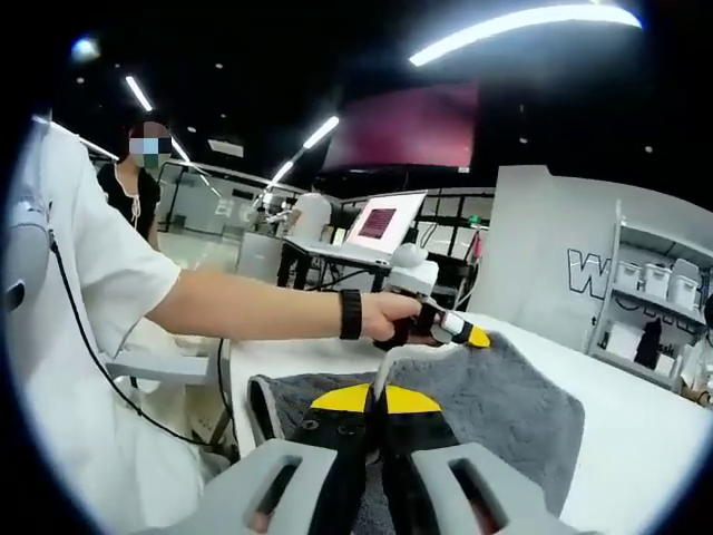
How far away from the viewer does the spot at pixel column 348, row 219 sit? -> 3.09 m.
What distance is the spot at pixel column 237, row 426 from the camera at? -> 0.13 m.
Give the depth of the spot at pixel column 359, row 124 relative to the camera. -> 0.78 m.
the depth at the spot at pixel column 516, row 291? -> 2.43 m.
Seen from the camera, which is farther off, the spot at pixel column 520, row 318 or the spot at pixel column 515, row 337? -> The spot at pixel column 520, row 318.
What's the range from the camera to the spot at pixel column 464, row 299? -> 2.77 m.
